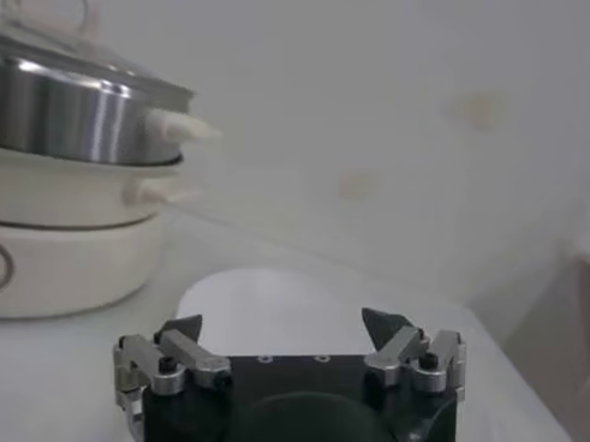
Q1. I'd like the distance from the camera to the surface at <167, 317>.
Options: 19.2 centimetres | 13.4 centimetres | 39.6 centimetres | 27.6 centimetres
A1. 39.6 centimetres

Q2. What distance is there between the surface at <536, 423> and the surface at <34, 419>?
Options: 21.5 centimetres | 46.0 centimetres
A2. 46.0 centimetres

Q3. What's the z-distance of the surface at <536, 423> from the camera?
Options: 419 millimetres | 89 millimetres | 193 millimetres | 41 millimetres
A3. 419 millimetres

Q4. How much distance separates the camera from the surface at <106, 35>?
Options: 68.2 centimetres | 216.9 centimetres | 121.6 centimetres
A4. 68.2 centimetres

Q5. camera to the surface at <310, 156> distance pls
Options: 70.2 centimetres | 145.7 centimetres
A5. 70.2 centimetres

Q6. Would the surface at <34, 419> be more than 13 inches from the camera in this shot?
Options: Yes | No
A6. No

